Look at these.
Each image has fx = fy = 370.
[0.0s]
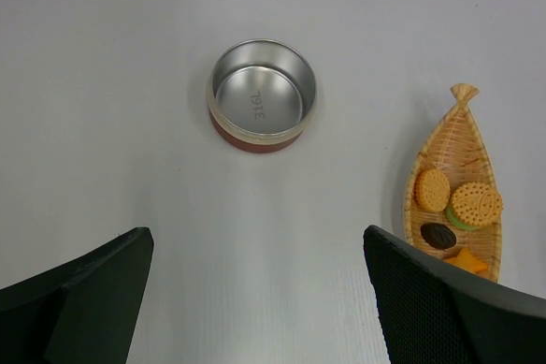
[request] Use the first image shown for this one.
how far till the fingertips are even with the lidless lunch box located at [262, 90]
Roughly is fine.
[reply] 27cm
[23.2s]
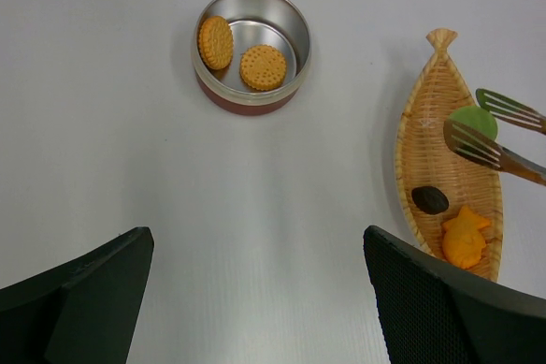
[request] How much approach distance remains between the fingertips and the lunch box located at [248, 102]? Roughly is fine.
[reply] 20cm
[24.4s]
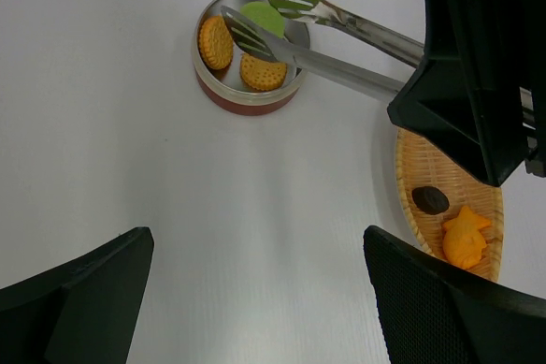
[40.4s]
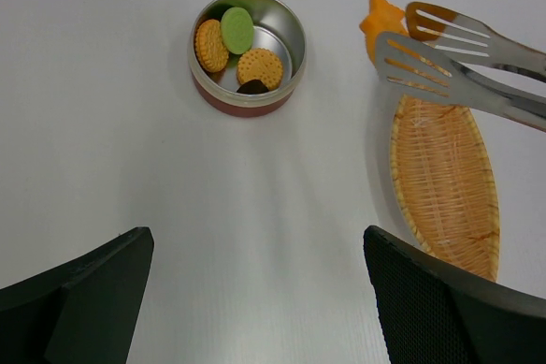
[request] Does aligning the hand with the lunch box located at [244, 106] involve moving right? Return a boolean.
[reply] False
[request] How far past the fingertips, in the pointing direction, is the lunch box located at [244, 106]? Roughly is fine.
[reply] 21cm
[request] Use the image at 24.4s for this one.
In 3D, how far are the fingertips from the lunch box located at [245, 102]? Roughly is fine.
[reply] 22cm
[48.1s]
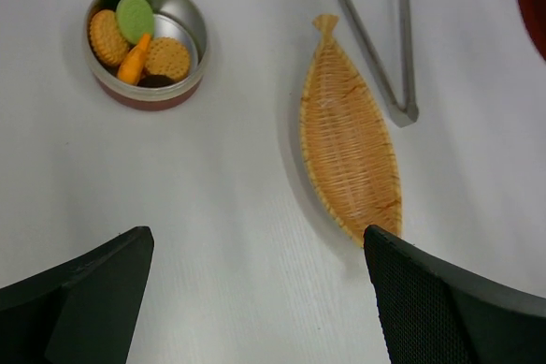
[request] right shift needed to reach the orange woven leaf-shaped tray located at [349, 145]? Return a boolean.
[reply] True
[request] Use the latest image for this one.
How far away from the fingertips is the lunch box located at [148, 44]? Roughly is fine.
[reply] 27cm
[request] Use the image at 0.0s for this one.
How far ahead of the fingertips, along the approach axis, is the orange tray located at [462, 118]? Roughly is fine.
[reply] 23cm
